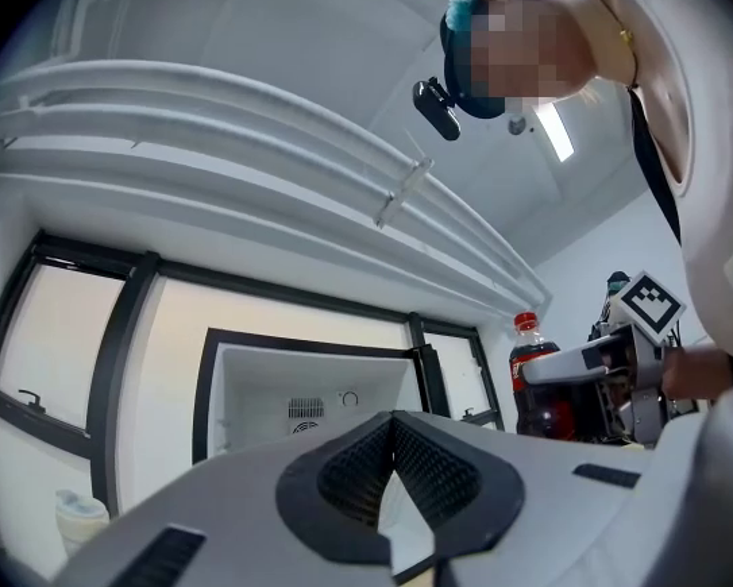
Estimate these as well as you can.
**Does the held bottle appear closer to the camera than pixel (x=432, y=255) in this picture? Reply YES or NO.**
YES

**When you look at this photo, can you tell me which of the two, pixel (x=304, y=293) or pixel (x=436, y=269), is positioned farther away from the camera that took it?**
pixel (x=436, y=269)

